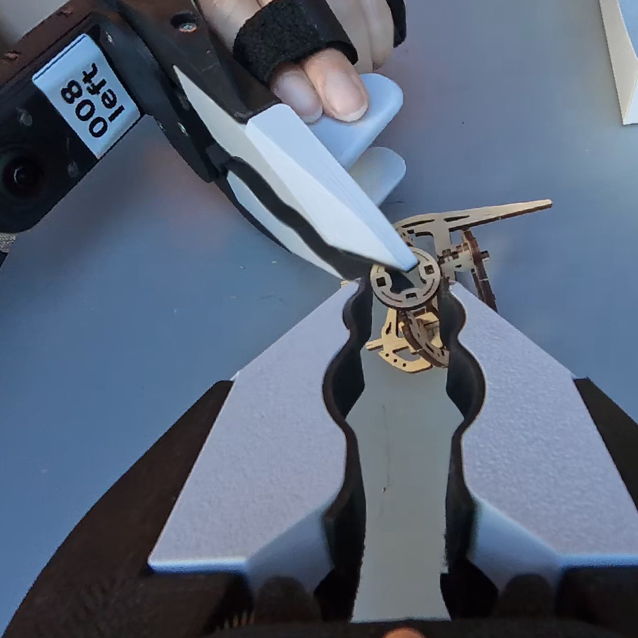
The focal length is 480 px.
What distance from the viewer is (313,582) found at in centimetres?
7.3

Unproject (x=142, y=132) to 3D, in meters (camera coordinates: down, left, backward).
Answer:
(-0.114, 0.103, -0.325)

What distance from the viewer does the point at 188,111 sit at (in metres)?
0.197

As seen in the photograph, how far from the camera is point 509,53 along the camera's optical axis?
0.852 feet

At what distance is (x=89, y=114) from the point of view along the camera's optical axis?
0.223 meters

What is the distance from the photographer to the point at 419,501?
0.169 m

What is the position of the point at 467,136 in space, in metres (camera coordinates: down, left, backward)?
(-0.095, -0.079, -0.241)

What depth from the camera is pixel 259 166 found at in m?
0.164

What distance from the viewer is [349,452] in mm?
80

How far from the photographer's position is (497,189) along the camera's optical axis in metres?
0.220

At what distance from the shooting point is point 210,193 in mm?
280

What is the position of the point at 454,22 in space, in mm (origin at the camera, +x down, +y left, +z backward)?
(-181, -85, -286)
